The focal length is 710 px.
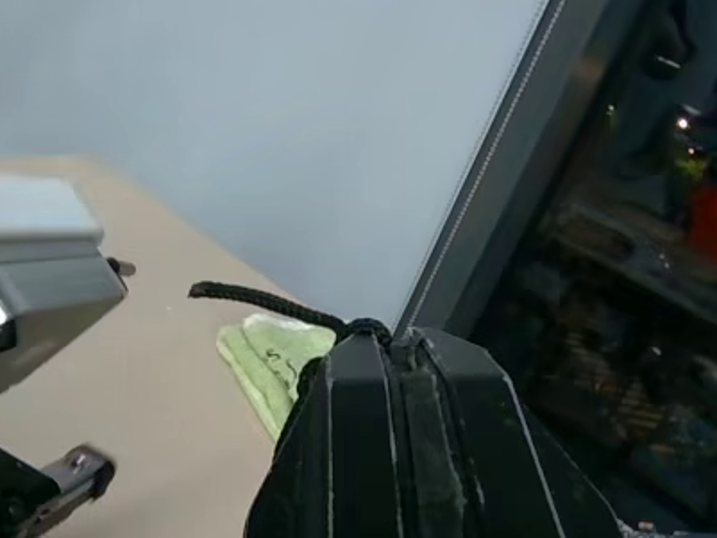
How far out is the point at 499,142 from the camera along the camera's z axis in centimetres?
80.9

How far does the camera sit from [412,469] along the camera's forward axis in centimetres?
6.5

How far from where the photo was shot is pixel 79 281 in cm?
13.8

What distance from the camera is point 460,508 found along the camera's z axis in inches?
2.47

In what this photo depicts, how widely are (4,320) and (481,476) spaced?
8.9 cm

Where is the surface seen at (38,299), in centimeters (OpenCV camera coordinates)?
(-5.8, 0.5, 12.4)

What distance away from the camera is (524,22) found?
788 millimetres

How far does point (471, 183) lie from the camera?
818 millimetres

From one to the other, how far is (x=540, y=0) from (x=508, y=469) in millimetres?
800

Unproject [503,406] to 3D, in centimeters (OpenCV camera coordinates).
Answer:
(1.5, 1.4, 7.2)

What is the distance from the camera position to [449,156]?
2.725 feet

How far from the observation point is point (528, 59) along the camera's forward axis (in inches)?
31.22

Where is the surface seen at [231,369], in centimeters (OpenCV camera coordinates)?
(-10.6, 8.3, 57.8)

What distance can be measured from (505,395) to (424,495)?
1.6cm

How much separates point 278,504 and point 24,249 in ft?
0.290

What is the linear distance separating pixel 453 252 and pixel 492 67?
0.704 feet

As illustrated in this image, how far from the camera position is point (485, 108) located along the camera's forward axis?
81.4 cm
